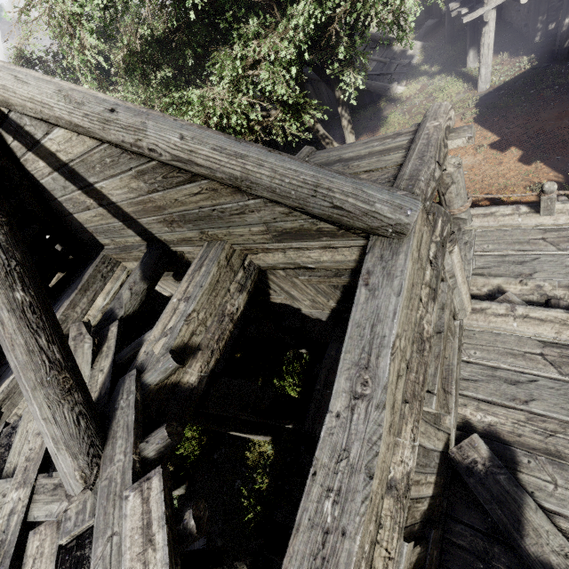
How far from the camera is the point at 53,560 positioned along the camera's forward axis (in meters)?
2.29

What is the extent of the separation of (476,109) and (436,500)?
13680 millimetres

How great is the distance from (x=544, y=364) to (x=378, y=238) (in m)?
3.43

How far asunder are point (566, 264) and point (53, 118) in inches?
285

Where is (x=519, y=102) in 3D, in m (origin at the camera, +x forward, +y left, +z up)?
(10.48, -8.66, 6.70)

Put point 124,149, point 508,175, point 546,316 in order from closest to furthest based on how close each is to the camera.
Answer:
point 124,149 → point 546,316 → point 508,175

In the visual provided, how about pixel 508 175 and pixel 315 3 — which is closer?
pixel 315 3

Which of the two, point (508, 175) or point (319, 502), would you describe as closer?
point (319, 502)

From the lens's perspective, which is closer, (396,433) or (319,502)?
(319,502)

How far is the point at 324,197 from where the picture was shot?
8.05 ft

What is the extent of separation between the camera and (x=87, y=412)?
108 inches

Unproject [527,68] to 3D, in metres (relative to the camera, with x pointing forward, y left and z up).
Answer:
(11.38, -9.72, 8.66)

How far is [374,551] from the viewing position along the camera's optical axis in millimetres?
1866

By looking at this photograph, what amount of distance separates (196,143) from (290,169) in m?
0.89

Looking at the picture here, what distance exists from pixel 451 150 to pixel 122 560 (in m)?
13.6

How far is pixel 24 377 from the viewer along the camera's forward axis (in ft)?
8.43

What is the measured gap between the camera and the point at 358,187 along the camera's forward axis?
2.42m

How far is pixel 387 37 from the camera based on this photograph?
58.9 ft

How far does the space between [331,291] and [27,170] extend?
5229 millimetres

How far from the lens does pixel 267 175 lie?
2498 millimetres

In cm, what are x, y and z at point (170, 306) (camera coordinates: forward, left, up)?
(380, 153, -29)

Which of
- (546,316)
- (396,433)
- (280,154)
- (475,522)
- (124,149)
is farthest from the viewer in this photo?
(546,316)

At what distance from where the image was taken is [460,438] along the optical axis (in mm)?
3924
